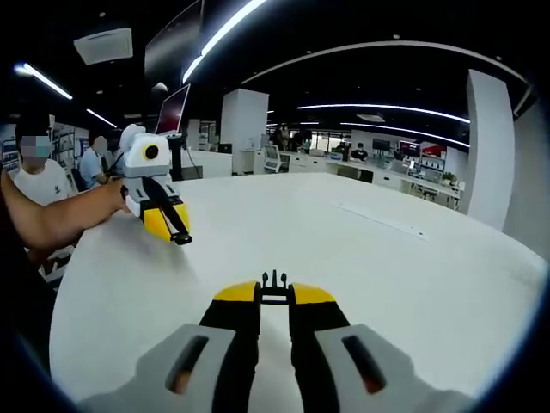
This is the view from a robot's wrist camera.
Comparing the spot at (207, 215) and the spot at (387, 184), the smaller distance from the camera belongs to the spot at (207, 215).
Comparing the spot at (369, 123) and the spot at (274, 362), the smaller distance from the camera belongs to the spot at (274, 362).
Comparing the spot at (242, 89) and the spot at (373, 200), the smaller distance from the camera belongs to the spot at (373, 200).
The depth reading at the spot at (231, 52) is 2.50 m.
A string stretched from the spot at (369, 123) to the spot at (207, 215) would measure 5.58 m.
